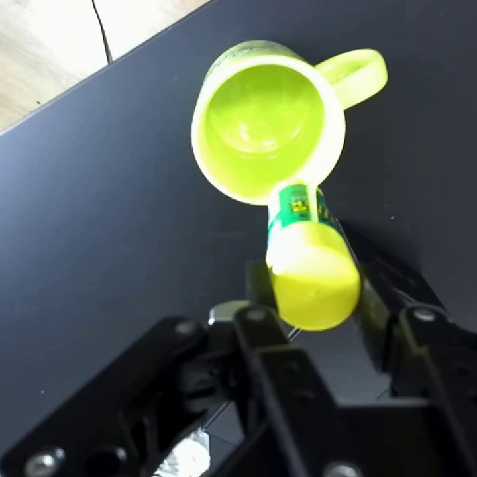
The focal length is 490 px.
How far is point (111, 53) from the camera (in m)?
1.067
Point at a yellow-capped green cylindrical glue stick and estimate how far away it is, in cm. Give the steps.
Location: (314, 272)
Endpoints: (268, 265), (347, 246)
Size in the image = √((347 − 268)² + (265 − 246)²) = 81 px
Real size ≈ 2.7 cm
Distance from the camera = focal length × real size ÷ size in the image = 490 × 2.7 ÷ 81 = 16.3 cm
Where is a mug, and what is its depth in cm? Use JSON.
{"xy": [273, 103], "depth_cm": 34.0}
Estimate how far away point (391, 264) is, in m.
0.392
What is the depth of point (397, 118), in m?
0.365
